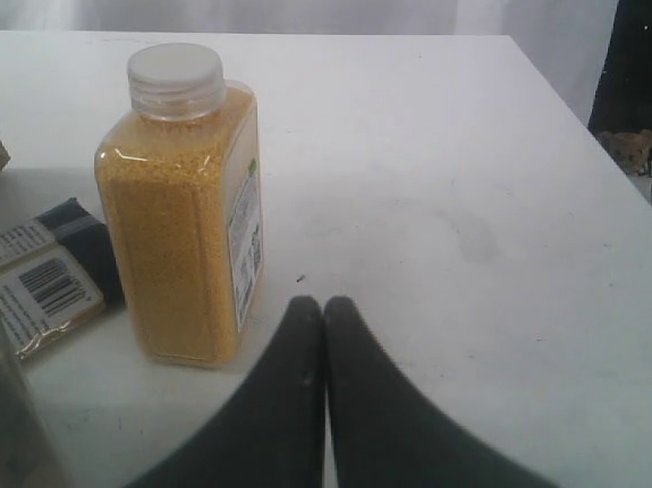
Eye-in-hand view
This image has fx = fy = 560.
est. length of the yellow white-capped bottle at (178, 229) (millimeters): 165
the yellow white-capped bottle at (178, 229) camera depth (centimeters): 24.5
